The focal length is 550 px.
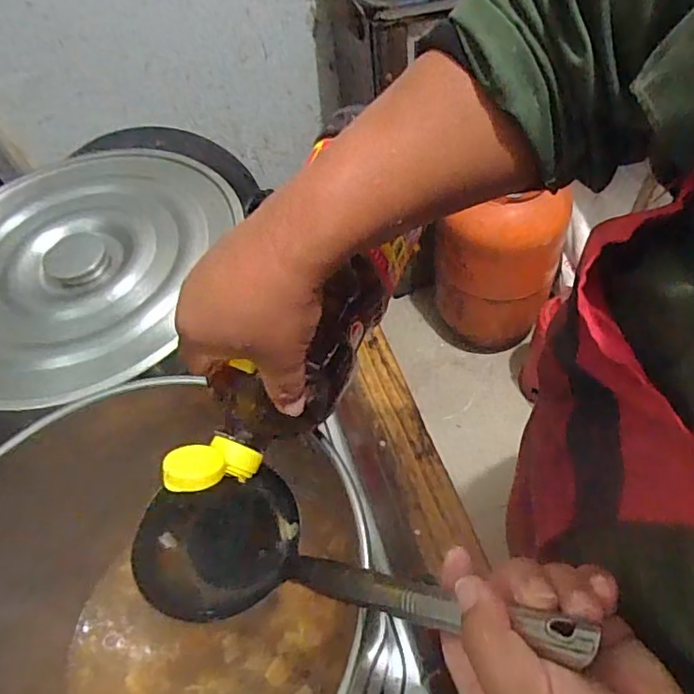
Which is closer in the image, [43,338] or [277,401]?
[277,401]

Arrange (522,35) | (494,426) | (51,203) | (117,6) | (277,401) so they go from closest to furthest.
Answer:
(522,35)
(277,401)
(51,203)
(117,6)
(494,426)

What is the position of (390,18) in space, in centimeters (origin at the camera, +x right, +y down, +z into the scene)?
(8.3, -59.6, 97.4)

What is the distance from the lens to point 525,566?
273 millimetres

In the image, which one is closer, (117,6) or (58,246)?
(58,246)

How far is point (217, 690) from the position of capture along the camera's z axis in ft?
2.026

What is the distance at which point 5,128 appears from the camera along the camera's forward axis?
125.9cm

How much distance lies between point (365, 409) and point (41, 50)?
956mm

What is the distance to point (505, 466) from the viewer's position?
133.5 cm

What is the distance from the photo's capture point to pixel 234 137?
1.428 m

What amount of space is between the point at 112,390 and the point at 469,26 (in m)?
0.438

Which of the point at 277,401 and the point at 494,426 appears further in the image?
the point at 494,426

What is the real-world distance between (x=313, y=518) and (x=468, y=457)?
755 mm

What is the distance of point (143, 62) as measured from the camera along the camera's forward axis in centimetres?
123.6

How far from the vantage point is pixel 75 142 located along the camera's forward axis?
1325 mm

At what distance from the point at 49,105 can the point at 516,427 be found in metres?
1.296

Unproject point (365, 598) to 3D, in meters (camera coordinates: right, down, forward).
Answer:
(0.015, 0.154, 0.346)

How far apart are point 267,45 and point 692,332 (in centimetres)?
126.6

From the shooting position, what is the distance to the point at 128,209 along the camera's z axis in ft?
2.292

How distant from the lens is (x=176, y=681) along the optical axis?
625 mm

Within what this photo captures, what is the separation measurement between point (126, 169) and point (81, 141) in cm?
72.3

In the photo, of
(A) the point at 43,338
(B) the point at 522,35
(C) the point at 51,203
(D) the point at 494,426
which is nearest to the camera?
(B) the point at 522,35

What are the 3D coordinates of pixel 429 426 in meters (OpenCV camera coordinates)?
(0.223, 0.203, 1.416)
